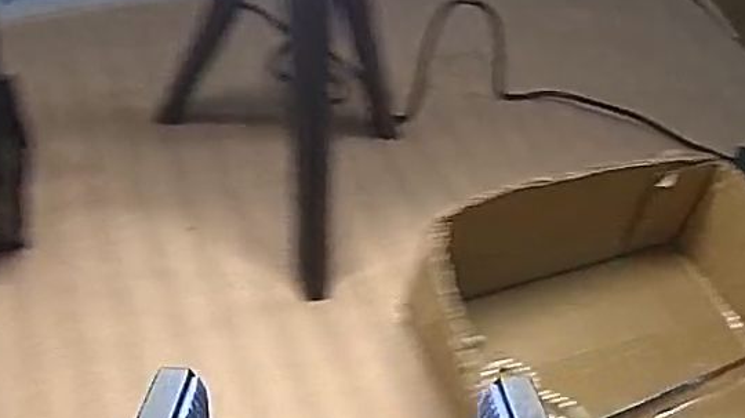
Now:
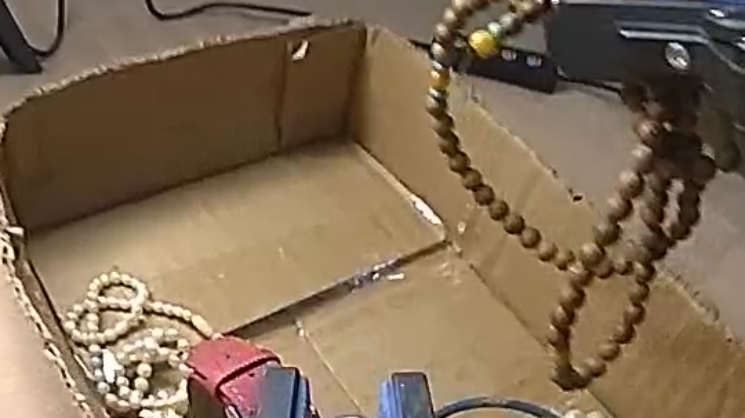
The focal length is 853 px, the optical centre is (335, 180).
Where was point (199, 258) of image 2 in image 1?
[566, 353]
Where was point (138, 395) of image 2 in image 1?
out of view
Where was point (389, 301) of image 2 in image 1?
[709, 405]
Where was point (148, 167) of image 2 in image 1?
[527, 264]
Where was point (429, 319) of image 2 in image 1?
out of view
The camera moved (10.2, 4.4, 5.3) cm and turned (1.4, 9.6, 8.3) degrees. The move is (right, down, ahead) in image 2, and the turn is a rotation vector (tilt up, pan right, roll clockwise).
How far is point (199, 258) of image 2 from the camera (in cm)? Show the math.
Match in image 1: (566, 353)
Lens distortion: too large to triangulate
Estimated depth ≈ 31.8 cm
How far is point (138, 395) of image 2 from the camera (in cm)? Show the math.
Match in image 1: out of view, so can't triangulate
Estimated depth ≈ 26.9 cm
